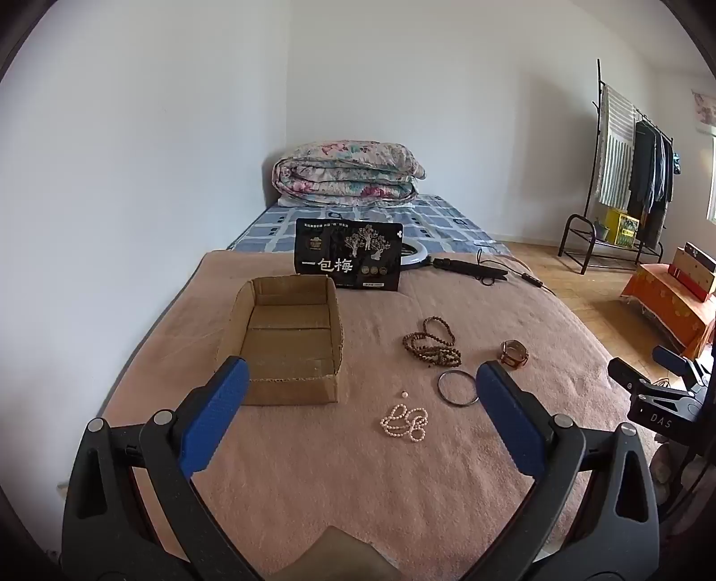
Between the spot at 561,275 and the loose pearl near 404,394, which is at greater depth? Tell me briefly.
The spot at 561,275 is the more distant one.
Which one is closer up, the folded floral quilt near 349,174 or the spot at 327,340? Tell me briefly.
The spot at 327,340 sits closer.
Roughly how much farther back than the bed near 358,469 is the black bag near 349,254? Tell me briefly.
I'd say 33.4 cm.
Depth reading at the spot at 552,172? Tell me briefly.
Estimated at 167.5 cm.
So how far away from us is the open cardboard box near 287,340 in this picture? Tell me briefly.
Depth: 45.0 cm.
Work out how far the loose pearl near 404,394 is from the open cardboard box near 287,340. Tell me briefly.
It comes to 21.4 cm.
